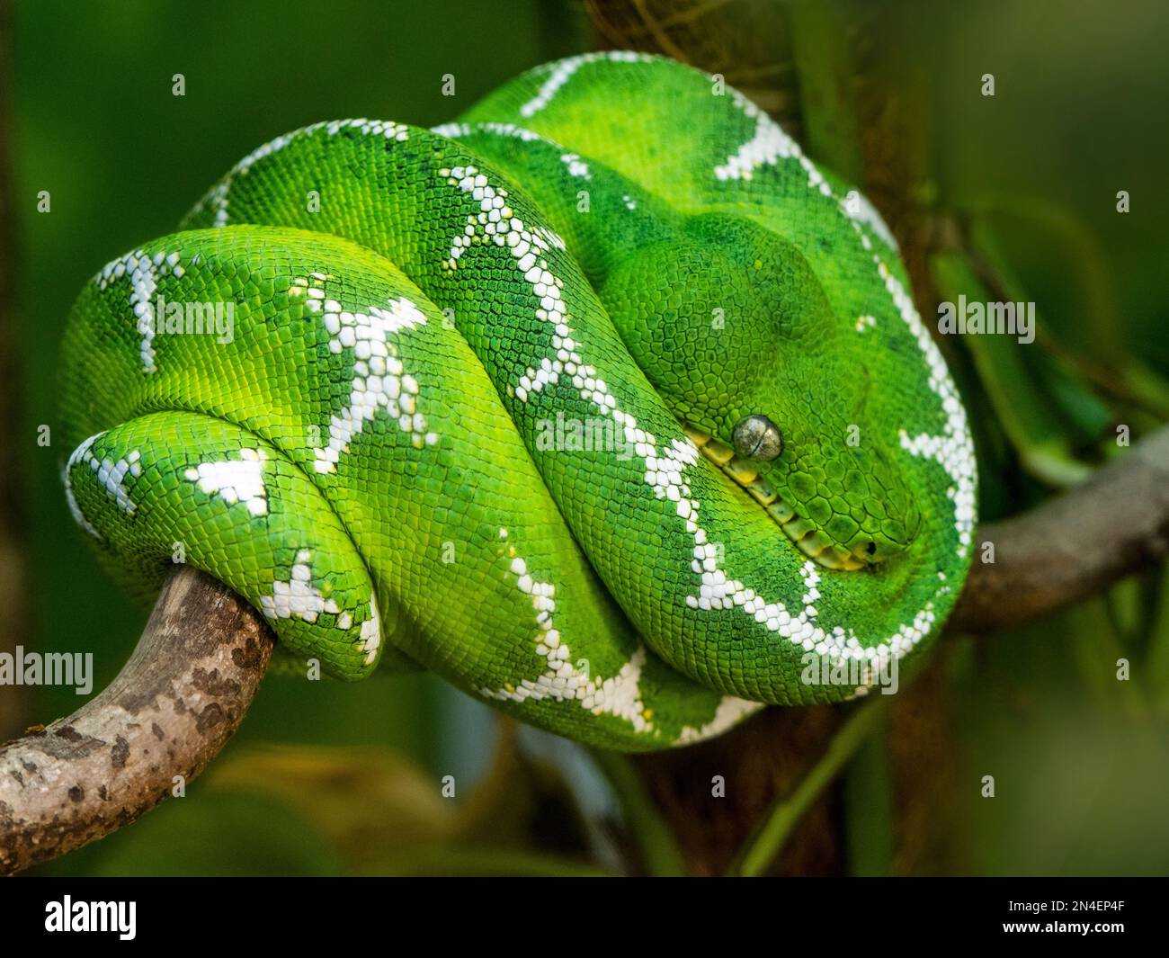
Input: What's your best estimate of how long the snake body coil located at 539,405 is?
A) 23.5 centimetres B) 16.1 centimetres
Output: A
